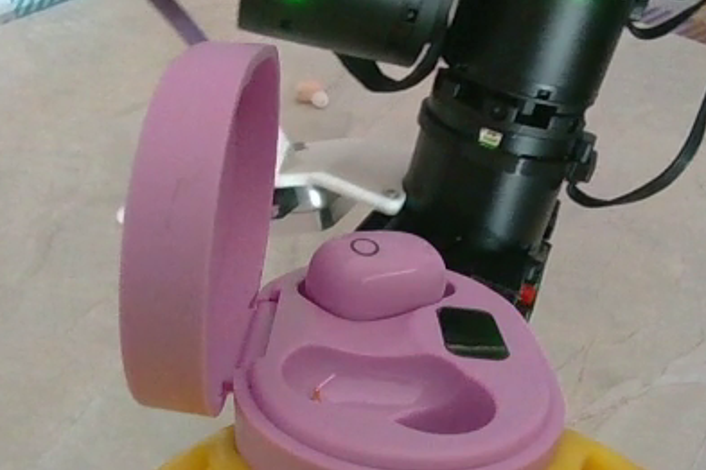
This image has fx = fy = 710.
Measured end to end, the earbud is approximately 2.0 cm.
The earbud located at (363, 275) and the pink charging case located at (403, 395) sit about 1.8 cm from each other.
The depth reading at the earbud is 9.6 cm.
